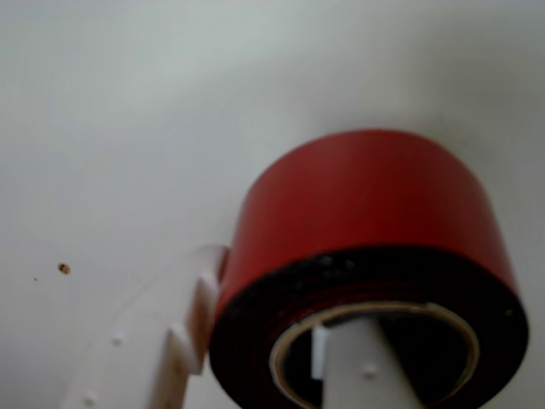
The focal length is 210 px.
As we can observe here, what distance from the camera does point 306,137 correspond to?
9.6 cm

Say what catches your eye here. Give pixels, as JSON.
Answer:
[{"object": "red roll", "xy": [365, 221]}]

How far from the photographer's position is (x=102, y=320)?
0.400 feet
